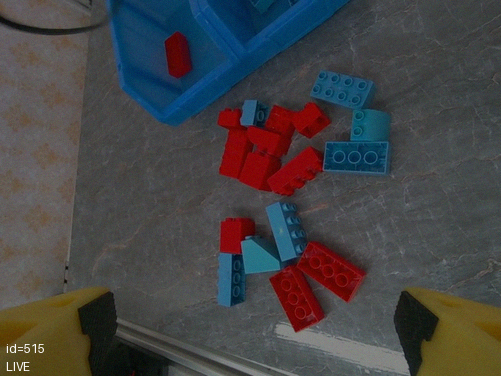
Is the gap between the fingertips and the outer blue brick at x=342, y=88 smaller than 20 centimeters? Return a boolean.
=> false
